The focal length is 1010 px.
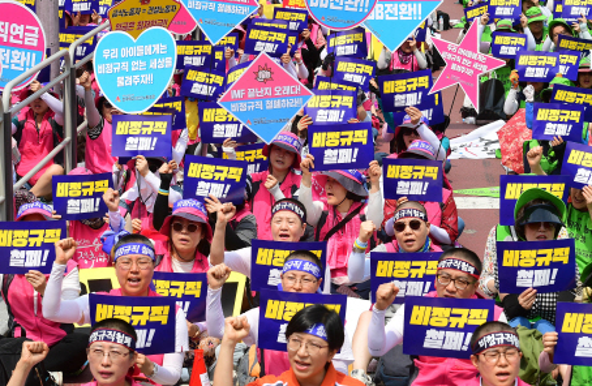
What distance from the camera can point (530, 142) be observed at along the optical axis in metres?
9.14

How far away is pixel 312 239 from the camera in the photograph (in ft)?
24.6

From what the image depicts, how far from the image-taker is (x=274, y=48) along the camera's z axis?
11.8 meters

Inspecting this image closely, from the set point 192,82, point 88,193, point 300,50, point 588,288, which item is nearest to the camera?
point 588,288

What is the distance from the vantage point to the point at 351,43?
36.8 ft

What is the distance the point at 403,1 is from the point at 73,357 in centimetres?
600

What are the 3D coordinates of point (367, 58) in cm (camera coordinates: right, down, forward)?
(85, -161, 1202)

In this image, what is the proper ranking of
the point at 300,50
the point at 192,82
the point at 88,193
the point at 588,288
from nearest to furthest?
1. the point at 588,288
2. the point at 88,193
3. the point at 192,82
4. the point at 300,50

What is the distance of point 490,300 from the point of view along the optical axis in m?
5.24

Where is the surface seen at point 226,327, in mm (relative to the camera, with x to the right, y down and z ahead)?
(-321, 621, 4671)

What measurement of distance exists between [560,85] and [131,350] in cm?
604

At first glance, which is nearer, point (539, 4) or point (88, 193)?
point (88, 193)

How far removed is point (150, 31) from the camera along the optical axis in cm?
926

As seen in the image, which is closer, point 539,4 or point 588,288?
point 588,288

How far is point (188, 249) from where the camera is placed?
6597 millimetres

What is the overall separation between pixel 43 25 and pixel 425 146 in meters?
4.75

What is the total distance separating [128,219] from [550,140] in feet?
12.3

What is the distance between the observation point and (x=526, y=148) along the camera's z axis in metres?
9.36

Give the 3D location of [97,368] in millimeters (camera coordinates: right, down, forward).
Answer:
(-925, 816, 4748)

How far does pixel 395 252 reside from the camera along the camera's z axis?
20.7 feet

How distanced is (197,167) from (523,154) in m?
3.70

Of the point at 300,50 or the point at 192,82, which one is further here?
the point at 300,50

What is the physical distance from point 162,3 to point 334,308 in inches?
255
